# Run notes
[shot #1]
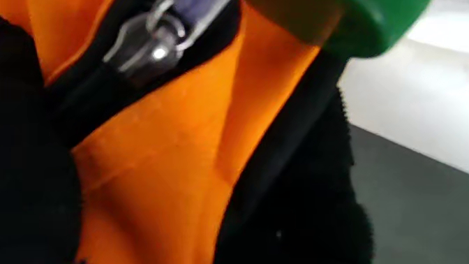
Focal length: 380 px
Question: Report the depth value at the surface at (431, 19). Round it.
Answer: approx. 0.57 m

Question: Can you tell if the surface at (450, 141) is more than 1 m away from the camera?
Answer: no

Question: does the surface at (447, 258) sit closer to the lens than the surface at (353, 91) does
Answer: yes

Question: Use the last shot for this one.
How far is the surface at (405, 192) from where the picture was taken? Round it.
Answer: approx. 0.55 m

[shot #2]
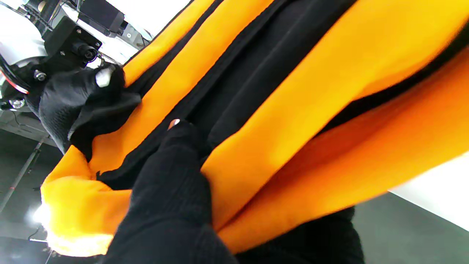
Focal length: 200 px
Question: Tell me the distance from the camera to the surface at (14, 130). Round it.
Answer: approx. 3.08 m

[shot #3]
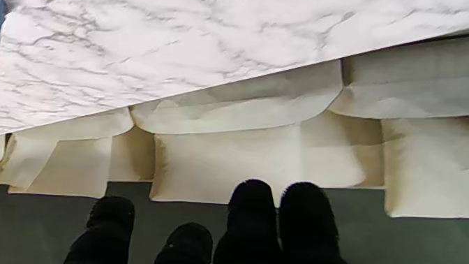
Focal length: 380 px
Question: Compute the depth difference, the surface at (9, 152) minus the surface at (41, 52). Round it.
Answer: approx. 0.59 m

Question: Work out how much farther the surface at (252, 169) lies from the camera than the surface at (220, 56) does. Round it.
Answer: approx. 0.29 m

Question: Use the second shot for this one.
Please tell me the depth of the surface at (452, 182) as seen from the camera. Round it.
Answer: approx. 0.42 m

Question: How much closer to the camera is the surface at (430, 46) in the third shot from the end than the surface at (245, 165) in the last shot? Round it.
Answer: 0.16 m

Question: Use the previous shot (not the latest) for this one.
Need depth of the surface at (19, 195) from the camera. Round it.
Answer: approx. 2.72 m

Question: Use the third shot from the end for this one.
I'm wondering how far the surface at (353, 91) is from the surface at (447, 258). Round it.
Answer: approx. 0.23 m

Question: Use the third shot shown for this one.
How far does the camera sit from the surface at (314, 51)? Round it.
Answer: approx. 0.44 m

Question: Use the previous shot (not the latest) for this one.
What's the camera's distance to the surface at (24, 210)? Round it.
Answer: approx. 2.64 m

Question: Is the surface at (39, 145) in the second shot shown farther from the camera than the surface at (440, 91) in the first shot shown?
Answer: yes

